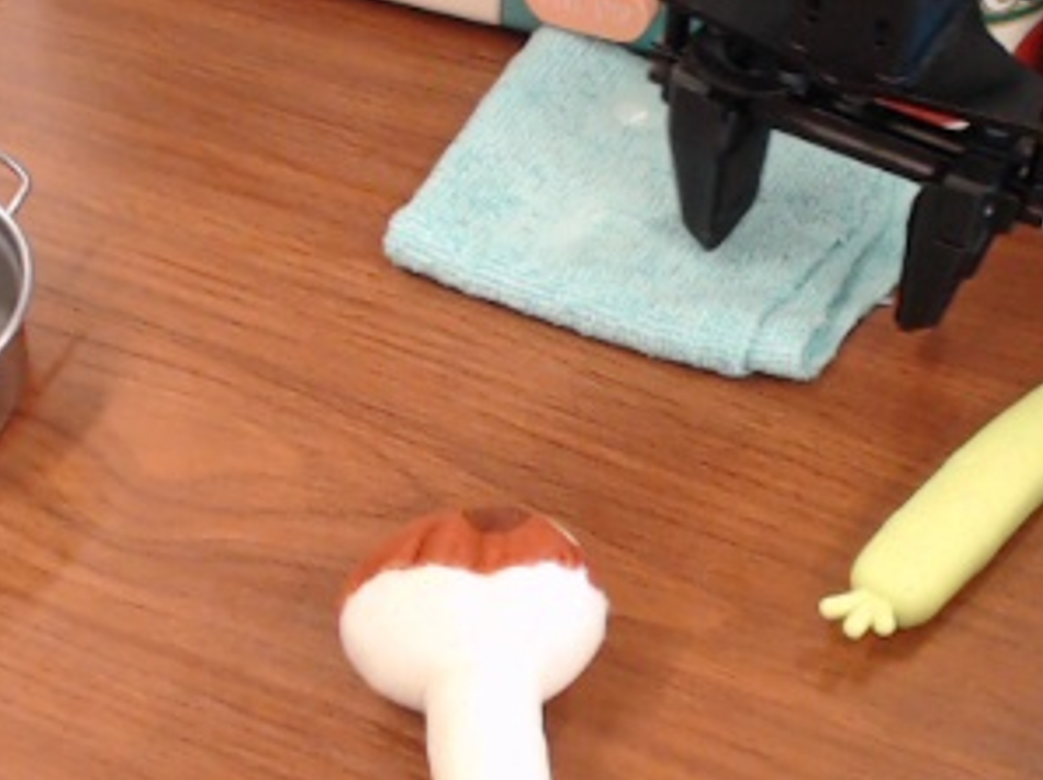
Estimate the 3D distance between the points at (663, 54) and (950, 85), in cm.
7.3
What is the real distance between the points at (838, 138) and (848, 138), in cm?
0.3
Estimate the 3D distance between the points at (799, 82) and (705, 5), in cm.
2.9
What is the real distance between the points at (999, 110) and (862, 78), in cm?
3.0
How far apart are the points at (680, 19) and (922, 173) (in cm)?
6.6
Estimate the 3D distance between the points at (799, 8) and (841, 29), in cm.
1.0
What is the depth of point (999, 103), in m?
0.457
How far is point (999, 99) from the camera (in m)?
0.457
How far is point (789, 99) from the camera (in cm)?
48.7
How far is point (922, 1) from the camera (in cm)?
44.6
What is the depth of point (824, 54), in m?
0.464
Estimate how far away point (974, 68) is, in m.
0.464
